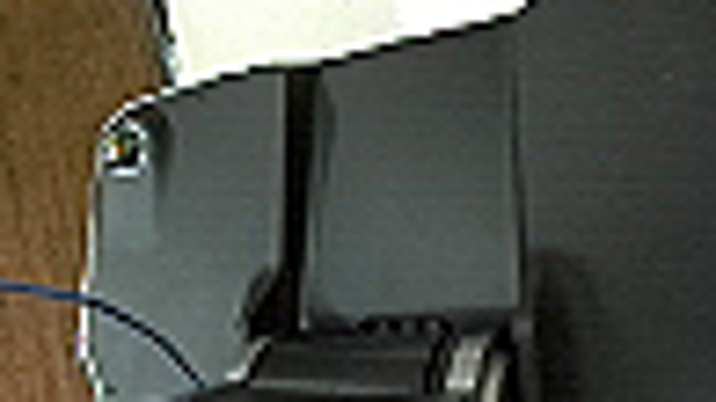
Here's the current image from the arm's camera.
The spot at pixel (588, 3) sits 440 millimetres from the camera.
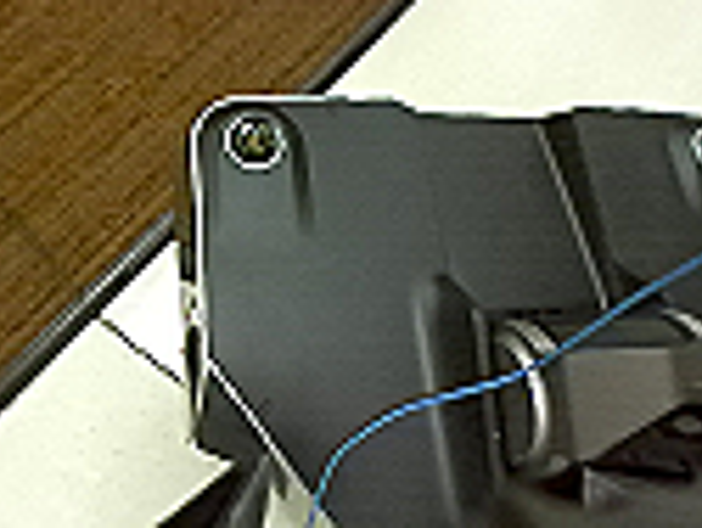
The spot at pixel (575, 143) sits 566 millimetres from the camera.
